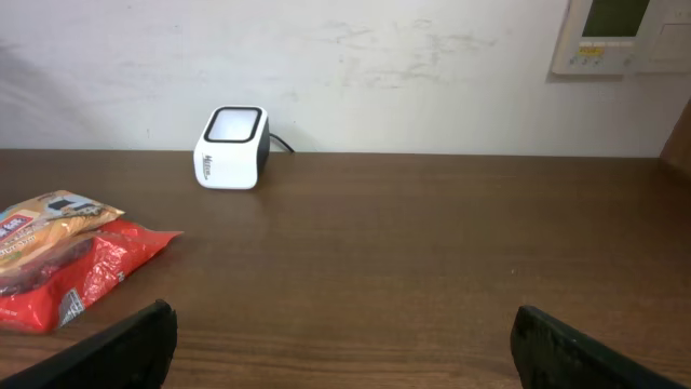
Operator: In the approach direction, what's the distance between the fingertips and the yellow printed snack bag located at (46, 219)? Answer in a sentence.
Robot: The yellow printed snack bag located at (46, 219) is 242 mm ahead.
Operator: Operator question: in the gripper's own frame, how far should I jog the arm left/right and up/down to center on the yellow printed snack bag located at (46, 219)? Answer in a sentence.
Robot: The gripper should go 309 mm to the left and 104 mm down.
